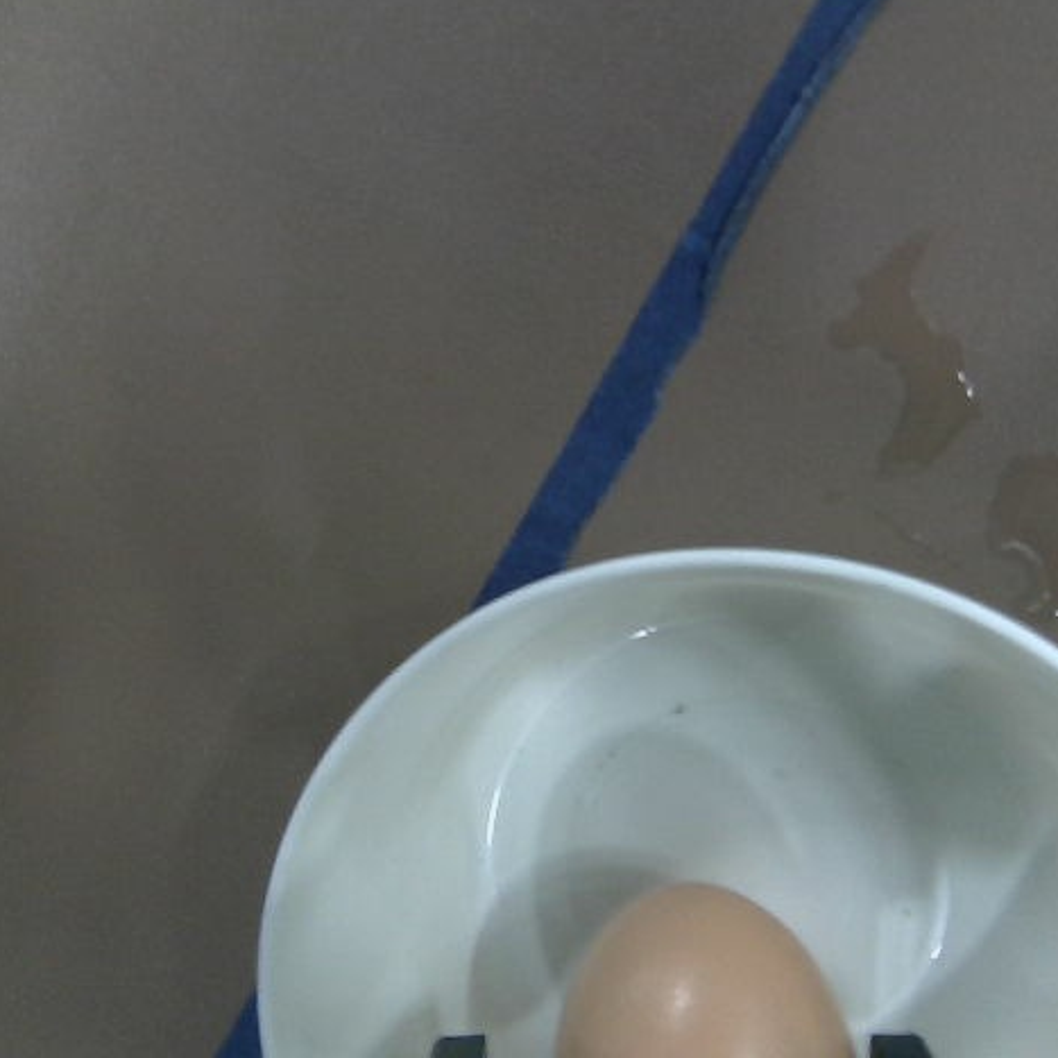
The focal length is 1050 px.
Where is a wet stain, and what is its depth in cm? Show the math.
Pixel: (886, 322)
Edge pixels: (874, 269), (931, 460)
Span in pixels = sqrt((931 - 874)^2 + (460 - 269)^2) = 199 px
Actual span ≈ 2.9 cm
Depth = focal length * actual span / span in pixels = 1050 * 2.9 / 199 = 15.3 cm
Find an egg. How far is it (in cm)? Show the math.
Pixel: (696, 973)
Edge pixels: (578, 970), (818, 970)
Span in pixels = 818 - 578 = 240 px
Actual span ≈ 3.7 cm
Depth = focal length * actual span / span in pixels = 1050 * 3.7 / 240 = 16.2 cm
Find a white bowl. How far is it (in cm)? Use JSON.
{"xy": [1007, 875], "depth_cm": 15.9}
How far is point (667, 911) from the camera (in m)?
0.16
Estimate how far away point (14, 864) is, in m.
0.19
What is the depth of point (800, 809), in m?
0.17
